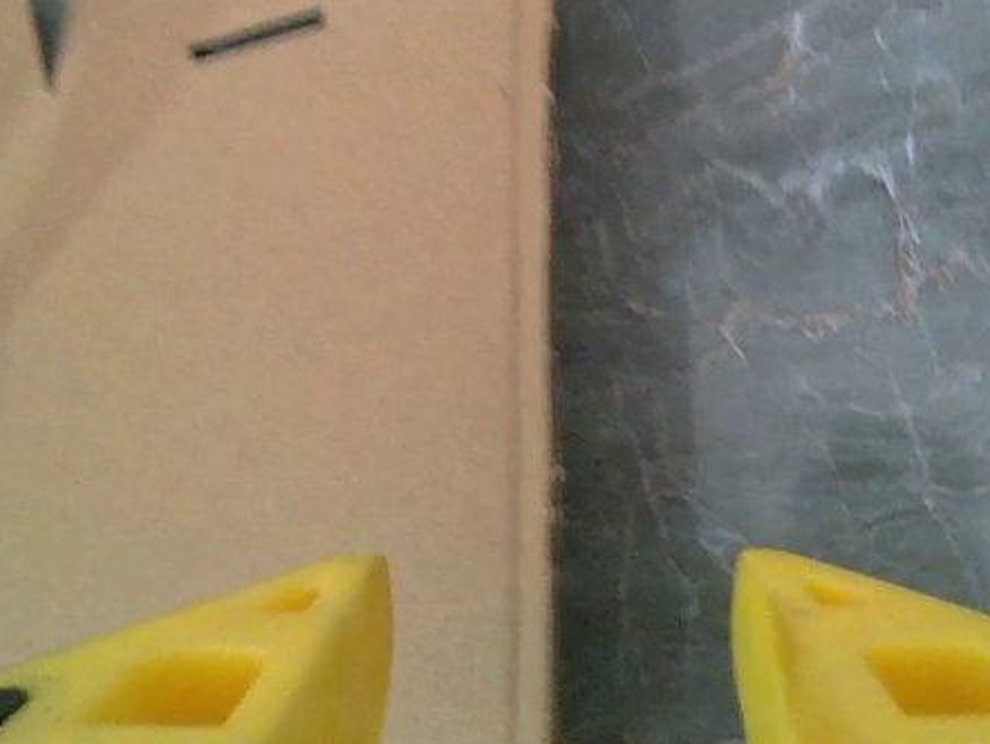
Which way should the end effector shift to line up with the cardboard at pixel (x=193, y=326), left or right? left
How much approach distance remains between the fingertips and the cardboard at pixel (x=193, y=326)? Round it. approx. 10 cm
